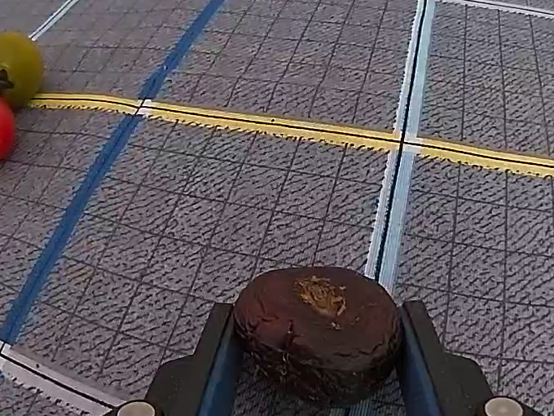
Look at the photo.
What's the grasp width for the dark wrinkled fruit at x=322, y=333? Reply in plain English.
Around 35 millimetres across.
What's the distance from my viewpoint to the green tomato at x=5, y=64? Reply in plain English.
About 177 millimetres from the camera.
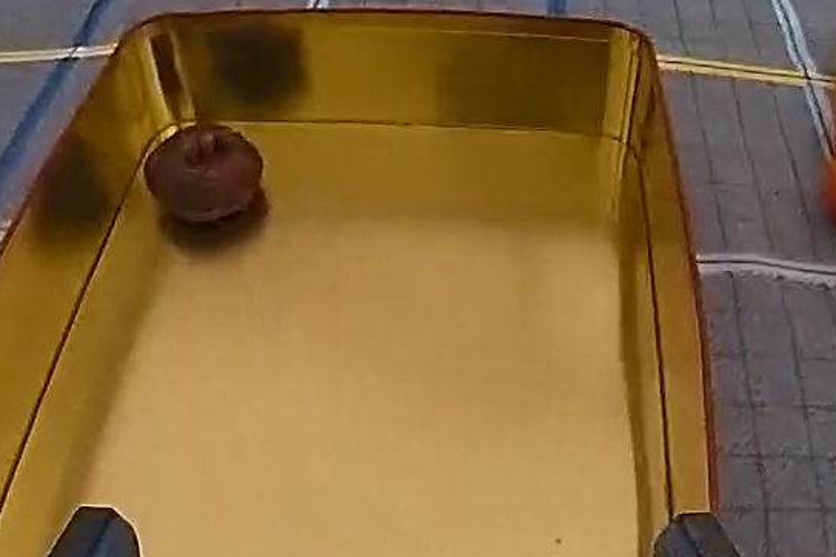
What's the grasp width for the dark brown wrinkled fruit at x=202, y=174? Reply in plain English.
Around 38 millimetres across.
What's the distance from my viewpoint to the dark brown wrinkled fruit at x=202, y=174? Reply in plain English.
About 295 millimetres from the camera.
